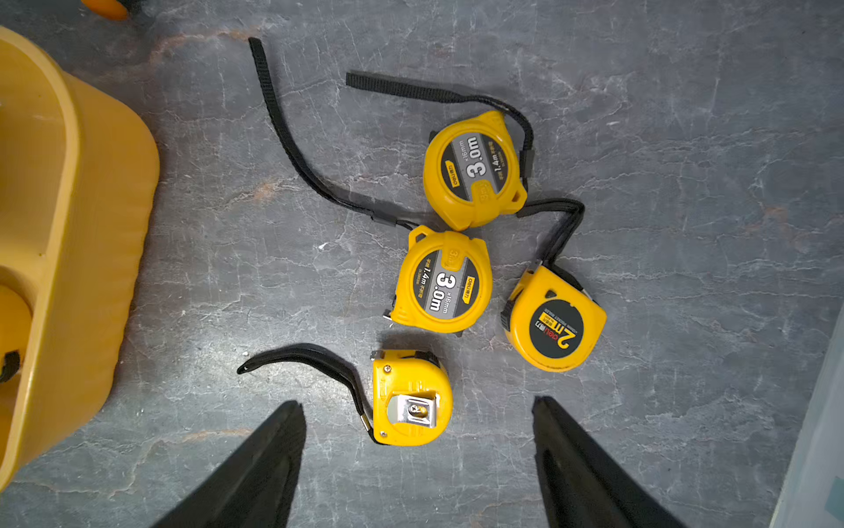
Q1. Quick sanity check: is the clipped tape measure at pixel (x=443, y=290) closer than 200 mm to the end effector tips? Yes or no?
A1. yes

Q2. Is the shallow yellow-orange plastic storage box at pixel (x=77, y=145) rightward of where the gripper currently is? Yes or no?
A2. no

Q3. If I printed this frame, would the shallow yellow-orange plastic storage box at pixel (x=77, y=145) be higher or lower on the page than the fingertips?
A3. higher

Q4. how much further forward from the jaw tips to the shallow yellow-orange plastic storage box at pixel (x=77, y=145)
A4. about 92 mm

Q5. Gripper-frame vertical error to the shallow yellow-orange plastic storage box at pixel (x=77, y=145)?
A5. 67 mm up

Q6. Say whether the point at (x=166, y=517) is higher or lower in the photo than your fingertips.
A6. lower

